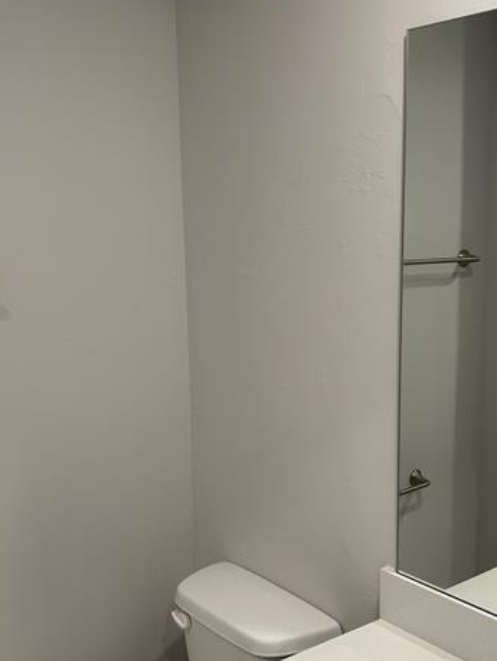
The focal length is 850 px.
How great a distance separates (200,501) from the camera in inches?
88.7

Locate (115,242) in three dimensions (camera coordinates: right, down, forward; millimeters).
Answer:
(-320, -212, 2099)

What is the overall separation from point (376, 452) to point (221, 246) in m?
0.68

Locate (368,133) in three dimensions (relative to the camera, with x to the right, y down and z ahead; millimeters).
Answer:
(227, -372, 1613)

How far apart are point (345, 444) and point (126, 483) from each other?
682 mm

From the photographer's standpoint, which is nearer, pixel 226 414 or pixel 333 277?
pixel 333 277

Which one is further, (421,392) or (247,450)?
(247,450)

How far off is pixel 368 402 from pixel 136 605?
961 millimetres

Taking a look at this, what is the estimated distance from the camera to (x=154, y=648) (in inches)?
89.0

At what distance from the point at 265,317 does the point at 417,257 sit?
49cm

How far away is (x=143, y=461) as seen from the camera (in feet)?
7.18

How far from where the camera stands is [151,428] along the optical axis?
2.20 meters

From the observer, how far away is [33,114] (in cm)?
196

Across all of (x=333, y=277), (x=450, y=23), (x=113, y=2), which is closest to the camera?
(x=450, y=23)

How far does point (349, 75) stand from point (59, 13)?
28.5 inches

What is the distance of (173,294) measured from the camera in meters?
2.20

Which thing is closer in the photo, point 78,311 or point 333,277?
point 333,277

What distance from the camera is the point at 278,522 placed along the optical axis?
1.95 m

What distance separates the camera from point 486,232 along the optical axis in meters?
1.44

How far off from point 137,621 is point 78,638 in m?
0.17

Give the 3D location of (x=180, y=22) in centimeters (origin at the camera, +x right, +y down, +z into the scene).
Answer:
(-16, -75, 212)

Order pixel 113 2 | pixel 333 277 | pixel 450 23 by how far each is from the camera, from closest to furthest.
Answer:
pixel 450 23 → pixel 333 277 → pixel 113 2

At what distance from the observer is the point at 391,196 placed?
158cm
